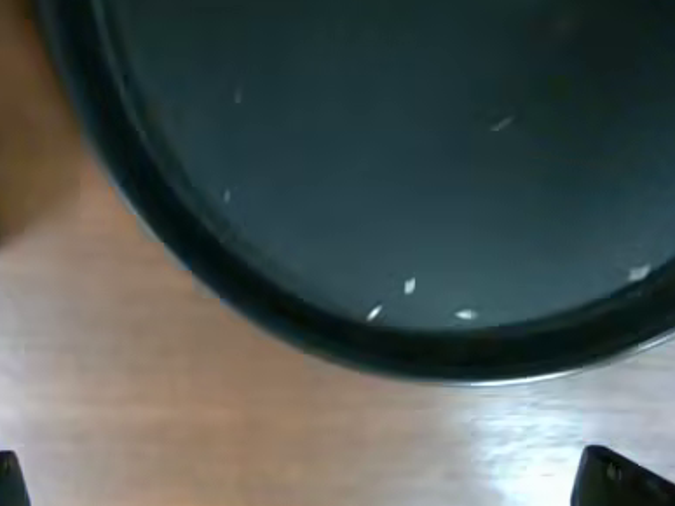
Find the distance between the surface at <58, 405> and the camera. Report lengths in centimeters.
26.0 cm
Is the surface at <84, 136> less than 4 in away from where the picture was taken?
no
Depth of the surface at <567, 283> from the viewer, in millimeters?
272 mm
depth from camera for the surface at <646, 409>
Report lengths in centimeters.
29.7 cm
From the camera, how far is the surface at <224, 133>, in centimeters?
23.7 cm
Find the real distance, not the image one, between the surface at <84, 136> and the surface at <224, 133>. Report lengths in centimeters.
5.5 cm
